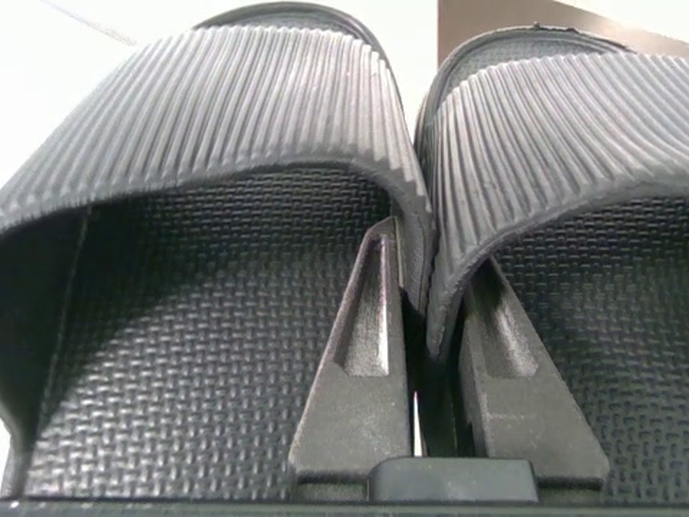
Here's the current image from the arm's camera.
> Work out how far the surface at (653, 246) is from the camera's viewpoint. Answer in cm. Roughly is fine. Tell me briefly.
Around 15 centimeters.
> Looking at this photo, what's the depth of the surface at (276, 275)? Answer in cm. Roughly is fine. Tell me briefly.
The depth is 16 centimeters.
> How far away from the viewer does the surface at (317, 241) sit? Answer in cm. Roughly is fine. Tell me briefly.
16 centimeters or so.
> The surface at (320, 233) is how far from the camera? Answer in cm. Roughly is fine. Tell me briefly.
It's about 16 centimeters away.
> What's the distance to the surface at (336, 219) from the camera position? Answer in cm. Roughly is fine. Tell me briefly.
16 centimeters, roughly.
